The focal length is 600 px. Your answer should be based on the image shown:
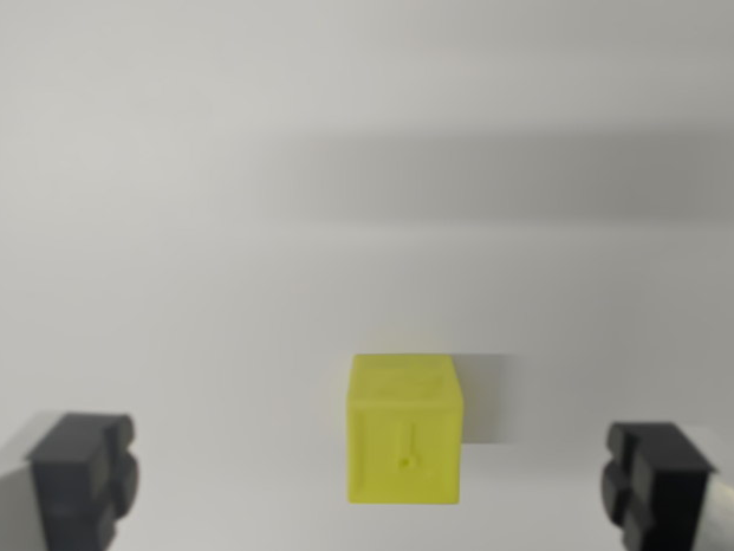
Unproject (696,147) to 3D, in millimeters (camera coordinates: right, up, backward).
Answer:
(158, 62, -287)

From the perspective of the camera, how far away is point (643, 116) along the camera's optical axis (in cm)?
28.4

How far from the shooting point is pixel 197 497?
1.145 ft

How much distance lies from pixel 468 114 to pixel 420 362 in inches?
5.01

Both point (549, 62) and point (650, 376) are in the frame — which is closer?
point (549, 62)

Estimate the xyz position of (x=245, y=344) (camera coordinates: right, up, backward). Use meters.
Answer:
(-0.066, -0.037, -0.324)

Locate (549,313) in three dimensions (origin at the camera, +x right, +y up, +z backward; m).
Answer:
(0.095, -0.020, -0.312)

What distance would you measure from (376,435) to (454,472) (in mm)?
41

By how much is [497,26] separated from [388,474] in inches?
8.43

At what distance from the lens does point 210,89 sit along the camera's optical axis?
28.8 cm

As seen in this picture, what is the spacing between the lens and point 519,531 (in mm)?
347

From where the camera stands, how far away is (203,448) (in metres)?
0.34

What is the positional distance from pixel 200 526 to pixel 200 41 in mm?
267

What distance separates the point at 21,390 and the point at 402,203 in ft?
0.76

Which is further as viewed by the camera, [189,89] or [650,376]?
[650,376]

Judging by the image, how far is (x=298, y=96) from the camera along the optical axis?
0.29 m

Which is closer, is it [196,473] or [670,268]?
[670,268]

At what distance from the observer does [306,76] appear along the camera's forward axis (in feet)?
0.93

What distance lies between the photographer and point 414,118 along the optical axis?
288 millimetres

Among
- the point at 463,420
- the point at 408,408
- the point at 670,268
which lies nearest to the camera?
the point at 408,408

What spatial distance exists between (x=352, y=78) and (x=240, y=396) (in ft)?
0.59

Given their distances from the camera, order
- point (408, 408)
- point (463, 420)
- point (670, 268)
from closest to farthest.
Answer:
1. point (408, 408)
2. point (670, 268)
3. point (463, 420)

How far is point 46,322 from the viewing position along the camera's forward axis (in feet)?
1.06
